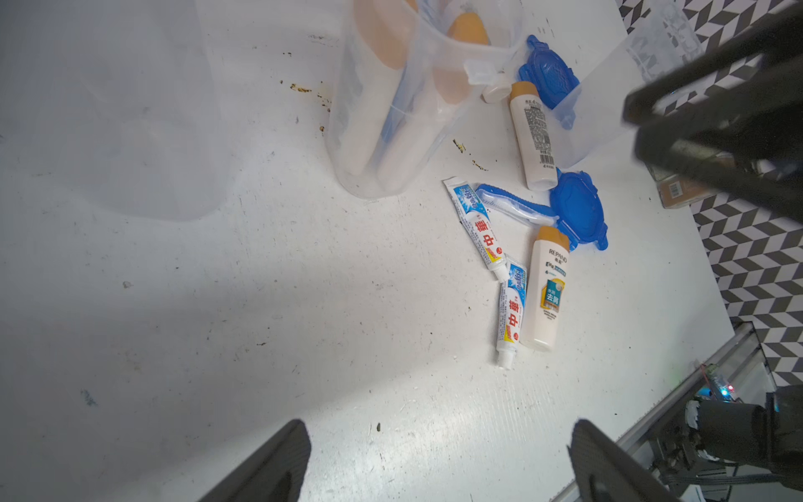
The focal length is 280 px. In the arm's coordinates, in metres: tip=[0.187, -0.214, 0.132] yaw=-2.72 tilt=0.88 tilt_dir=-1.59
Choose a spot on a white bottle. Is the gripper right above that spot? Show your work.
White bottle: at (528, 110)
Spot straight below the gripper: (349, 395)
Offset right in the picture: about 0.176 m
Offset up in the picture: about 0.283 m
Picture right, in the arm's axes = (cos(yaw), sin(yaw)) = (cos(-2.72), sin(-2.72)) = (-0.912, -0.409)
Picture up, in the arm's axes = (-sin(yaw), cos(yaw)) = (0.409, -0.912)
Move = offset right * picture right + offset up * picture up = 0.176 * (-0.912, -0.409) + 0.283 * (0.409, -0.912) = (-0.045, -0.330) m
Target = tip + move = (0.187, -0.214) + (-0.045, -0.330) = (0.142, -0.544) m
Length of the move = sqrt((-0.045)^2 + (-0.330)^2) = 0.333 m
Lined up (within 0.02 m)? 0.333 >= 0.02, so no
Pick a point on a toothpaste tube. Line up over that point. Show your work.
Toothpaste tube: at (472, 213)
Spot straight below the gripper: (349, 395)
Offset right in the picture: about 0.103 m
Offset up in the picture: about 0.148 m
Picture right, in the arm's axes = (cos(yaw), sin(yaw)) = (cos(-2.72), sin(-2.72)) = (-0.912, -0.409)
Picture up, in the arm's axes = (-sin(yaw), cos(yaw)) = (0.409, -0.912)
Move = offset right * picture right + offset up * picture up = 0.103 * (-0.912, -0.409) + 0.148 * (0.409, -0.912) = (-0.033, -0.177) m
Target = tip + move = (0.187, -0.214) + (-0.033, -0.177) = (0.154, -0.391) m
Length of the move = sqrt((-0.033)^2 + (-0.177)^2) = 0.180 m
Already lined up (within 0.02 m)? 0.180 >= 0.02, so no
